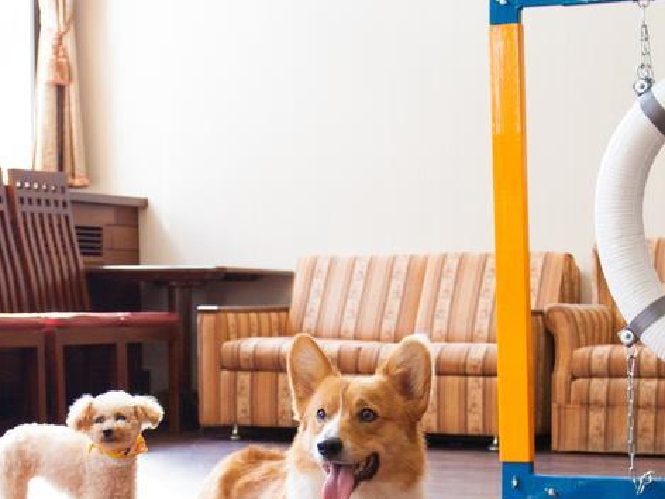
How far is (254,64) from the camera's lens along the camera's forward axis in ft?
24.6

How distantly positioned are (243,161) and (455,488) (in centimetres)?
334

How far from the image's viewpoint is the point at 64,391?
6105 mm

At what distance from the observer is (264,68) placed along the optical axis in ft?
24.5

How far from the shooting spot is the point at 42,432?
3303mm

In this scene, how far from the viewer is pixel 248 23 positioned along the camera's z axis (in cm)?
753

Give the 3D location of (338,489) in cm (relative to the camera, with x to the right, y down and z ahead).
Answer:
(1, 42, 221)

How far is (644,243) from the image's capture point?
3643 millimetres

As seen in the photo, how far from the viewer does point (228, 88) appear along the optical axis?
298 inches

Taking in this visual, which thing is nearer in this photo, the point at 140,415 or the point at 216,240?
the point at 140,415

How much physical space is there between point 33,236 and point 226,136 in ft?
4.45

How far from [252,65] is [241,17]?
0.95 ft

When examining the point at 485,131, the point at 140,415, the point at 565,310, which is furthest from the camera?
the point at 485,131

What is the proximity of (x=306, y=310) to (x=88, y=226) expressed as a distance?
1.44 meters

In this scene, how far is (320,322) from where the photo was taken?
22.0ft

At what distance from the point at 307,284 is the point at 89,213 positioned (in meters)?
1.39

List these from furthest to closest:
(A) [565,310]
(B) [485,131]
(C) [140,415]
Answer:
1. (B) [485,131]
2. (A) [565,310]
3. (C) [140,415]

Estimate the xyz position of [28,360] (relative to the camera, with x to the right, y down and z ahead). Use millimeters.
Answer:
(-1421, 519, 6026)

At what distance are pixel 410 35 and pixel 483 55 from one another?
45 cm

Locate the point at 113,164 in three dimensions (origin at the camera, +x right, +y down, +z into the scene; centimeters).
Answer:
(-132, -51, 788)

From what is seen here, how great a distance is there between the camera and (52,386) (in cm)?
605

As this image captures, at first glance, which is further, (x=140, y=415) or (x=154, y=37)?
(x=154, y=37)

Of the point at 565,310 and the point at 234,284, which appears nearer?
the point at 565,310
